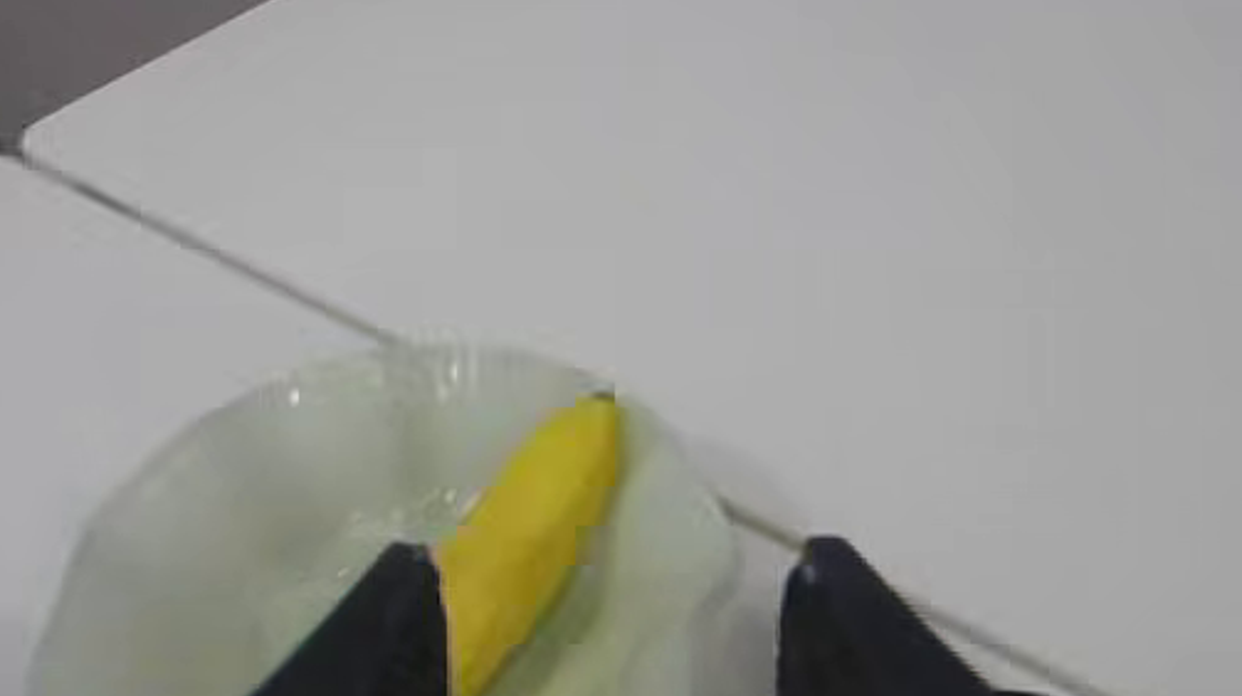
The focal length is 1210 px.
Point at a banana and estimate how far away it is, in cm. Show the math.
Pixel: (507, 563)
Opposite edges: (473, 511), (565, 583)
Size in the image = sqrt((565 - 473)^2 + (583 - 511)^2) = 117 px
True size: about 4.0 cm
Depth = focal length * true size / size in the image = 1210 * 4.0 / 117 = 41.4 cm
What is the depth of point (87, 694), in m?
0.37
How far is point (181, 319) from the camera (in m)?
0.60
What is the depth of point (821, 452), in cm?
48.7
